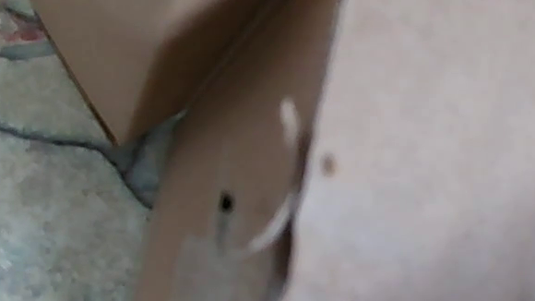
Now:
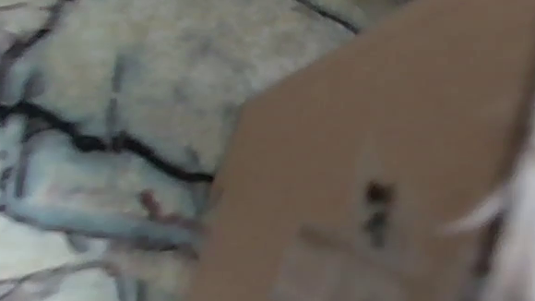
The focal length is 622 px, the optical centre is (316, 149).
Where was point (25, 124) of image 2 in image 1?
out of view
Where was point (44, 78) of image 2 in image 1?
out of view
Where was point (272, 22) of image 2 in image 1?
[11, 172]
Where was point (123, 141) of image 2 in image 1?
out of view
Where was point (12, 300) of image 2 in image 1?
out of view
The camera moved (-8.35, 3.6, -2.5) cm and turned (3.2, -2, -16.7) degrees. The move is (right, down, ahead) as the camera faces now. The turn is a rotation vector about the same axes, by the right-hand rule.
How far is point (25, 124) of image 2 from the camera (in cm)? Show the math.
Match in image 1: out of view, so can't triangulate
Estimated depth ≈ 19.4 cm
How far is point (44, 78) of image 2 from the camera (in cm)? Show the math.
Match in image 1: out of view, so can't triangulate
Estimated depth ≈ 19.7 cm
